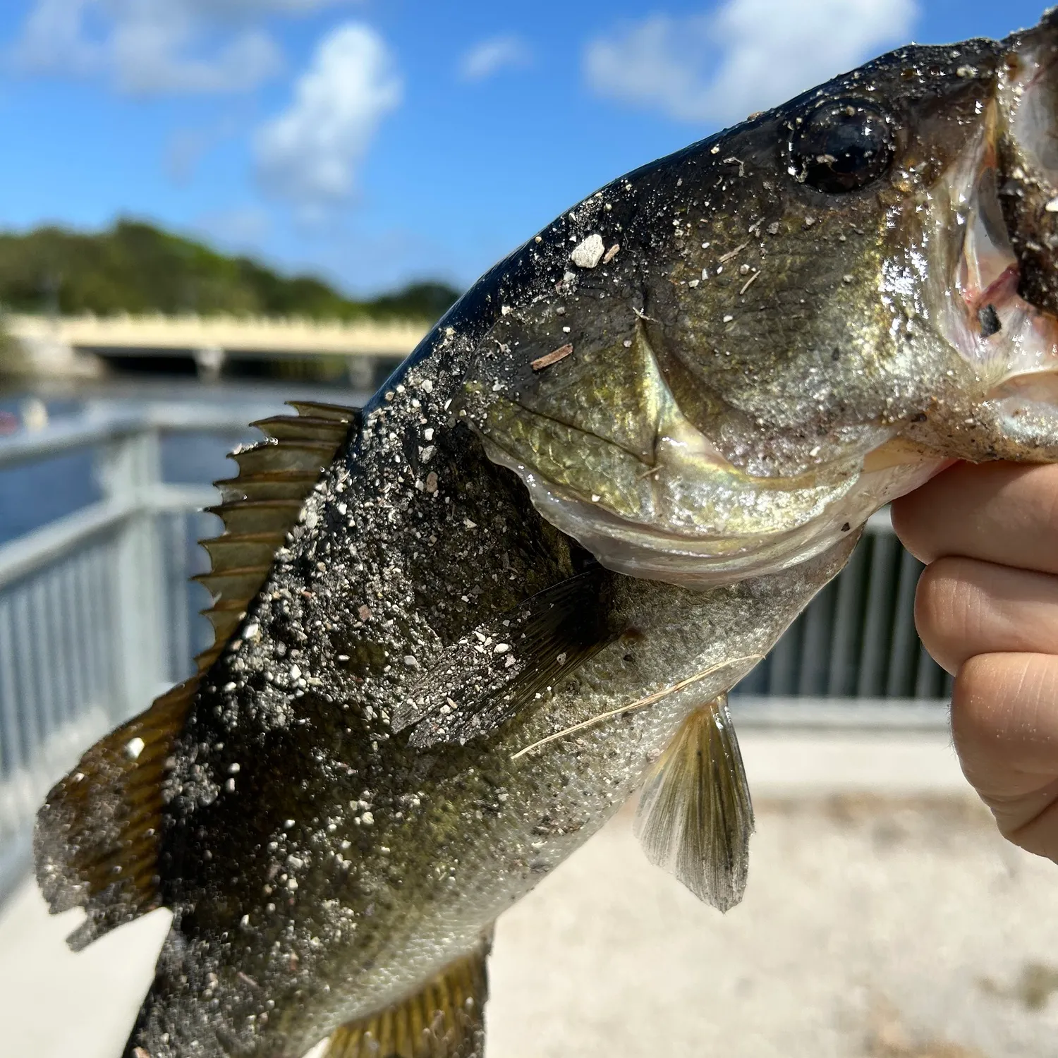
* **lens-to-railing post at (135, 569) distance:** 4.44 meters
